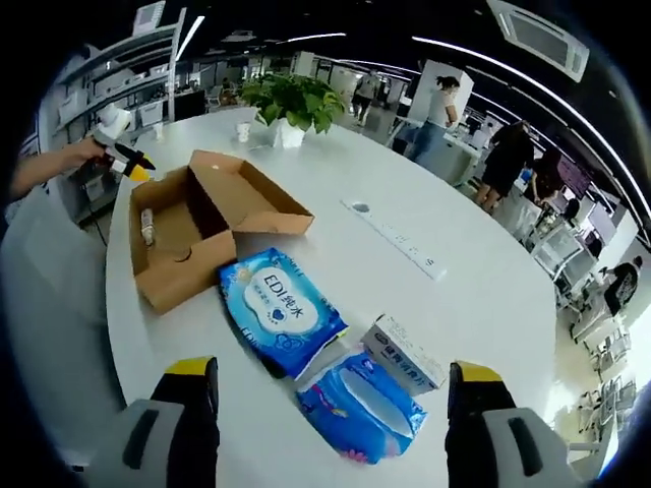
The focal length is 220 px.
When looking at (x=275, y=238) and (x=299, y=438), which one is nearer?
(x=299, y=438)

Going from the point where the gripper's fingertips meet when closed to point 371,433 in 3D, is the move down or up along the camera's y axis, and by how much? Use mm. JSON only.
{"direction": "down", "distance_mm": 121}

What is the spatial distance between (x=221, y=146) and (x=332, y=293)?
29.49 inches

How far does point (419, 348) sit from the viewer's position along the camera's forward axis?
0.758ft

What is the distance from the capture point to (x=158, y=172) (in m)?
0.504

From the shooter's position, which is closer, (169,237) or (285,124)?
(169,237)

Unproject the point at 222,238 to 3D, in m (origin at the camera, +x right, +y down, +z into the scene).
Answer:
(-0.149, -0.032, 0.260)

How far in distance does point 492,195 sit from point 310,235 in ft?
8.681

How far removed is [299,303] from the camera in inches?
10.90

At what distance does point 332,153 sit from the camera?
764mm

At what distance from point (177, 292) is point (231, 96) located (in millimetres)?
6517

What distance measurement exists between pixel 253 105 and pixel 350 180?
1.511ft

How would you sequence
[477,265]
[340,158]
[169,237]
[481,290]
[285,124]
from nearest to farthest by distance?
[169,237] < [481,290] < [477,265] < [285,124] < [340,158]

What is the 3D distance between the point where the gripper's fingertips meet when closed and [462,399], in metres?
0.076

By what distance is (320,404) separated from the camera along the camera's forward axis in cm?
19.1

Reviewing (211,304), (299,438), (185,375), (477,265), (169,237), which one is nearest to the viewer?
(185,375)

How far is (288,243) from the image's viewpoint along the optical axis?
39.4 centimetres

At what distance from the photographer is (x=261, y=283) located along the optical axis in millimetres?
284

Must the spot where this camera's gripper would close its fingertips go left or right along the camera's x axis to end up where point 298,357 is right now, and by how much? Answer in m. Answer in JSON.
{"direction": "left", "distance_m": 0.051}

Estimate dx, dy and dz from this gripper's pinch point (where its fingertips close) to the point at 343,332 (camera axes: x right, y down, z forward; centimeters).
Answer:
(0.2, 3.8, 14.6)

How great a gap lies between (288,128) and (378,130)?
5328 mm

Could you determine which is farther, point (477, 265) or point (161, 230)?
point (477, 265)

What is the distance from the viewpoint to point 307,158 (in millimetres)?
684

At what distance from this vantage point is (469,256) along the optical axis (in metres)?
0.493

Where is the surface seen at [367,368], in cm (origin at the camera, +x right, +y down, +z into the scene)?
(3.7, 11.3, 20.7)

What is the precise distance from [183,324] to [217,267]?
0.332ft

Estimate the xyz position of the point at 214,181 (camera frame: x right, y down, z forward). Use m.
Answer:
(-0.239, -0.162, 0.362)
